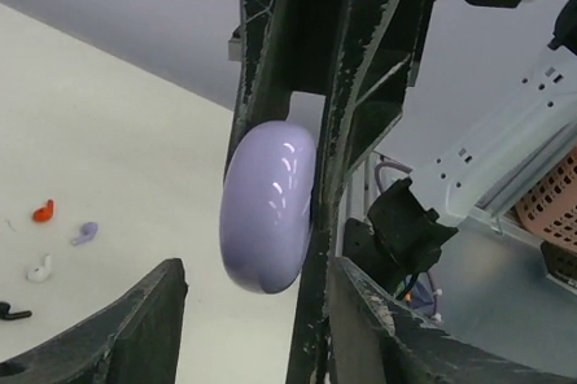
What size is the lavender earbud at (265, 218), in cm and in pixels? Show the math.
True span: about 4.4 cm
Endpoints: (260, 291), (272, 122)
Apparent span = sqrt((272 - 260)^2 + (291 - 122)^2) = 169 px
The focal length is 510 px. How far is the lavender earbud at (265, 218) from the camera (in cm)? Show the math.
Depth = focal length * true span / apparent span = 510 * 4.4 / 169 = 13.3 cm
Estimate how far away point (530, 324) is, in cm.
71.6
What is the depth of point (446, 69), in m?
0.773
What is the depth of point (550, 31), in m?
0.711
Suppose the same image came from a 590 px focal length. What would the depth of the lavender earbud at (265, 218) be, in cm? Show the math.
Depth = focal length * true span / apparent span = 590 * 4.4 / 169 = 15.4 cm
